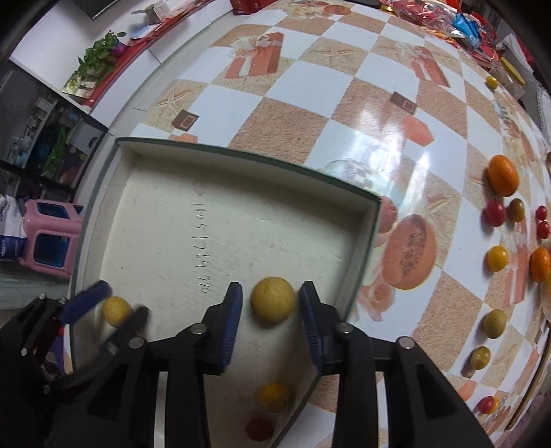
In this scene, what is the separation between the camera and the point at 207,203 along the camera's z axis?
0.472ft

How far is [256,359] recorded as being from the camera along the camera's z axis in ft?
0.409

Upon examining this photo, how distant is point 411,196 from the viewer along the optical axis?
0.125 m

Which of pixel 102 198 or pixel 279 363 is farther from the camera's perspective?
pixel 102 198

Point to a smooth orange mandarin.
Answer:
[503,175]

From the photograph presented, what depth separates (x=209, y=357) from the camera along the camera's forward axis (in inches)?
2.62

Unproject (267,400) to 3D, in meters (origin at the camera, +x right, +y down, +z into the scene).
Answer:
(-0.002, 0.106, 0.105)

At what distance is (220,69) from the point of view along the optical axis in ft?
0.556

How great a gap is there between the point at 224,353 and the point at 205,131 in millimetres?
166

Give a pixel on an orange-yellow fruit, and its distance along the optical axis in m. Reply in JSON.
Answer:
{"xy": [276, 396], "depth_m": 0.105}

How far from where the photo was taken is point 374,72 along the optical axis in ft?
0.474

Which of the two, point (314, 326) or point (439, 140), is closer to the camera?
point (314, 326)

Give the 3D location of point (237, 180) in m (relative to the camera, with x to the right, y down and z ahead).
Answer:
(-0.023, -0.038, 0.142)

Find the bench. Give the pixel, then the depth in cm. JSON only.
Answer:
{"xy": [344, 103], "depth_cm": 14.5}

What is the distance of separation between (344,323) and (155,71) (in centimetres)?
163.0

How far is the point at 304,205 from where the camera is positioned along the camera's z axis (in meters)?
0.133

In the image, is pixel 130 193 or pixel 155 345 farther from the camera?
pixel 130 193

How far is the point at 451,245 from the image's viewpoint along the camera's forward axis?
114 millimetres

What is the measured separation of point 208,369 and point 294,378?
0.083m

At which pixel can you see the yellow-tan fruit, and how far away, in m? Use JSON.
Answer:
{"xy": [274, 300], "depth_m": 0.108}

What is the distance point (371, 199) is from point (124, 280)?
195mm
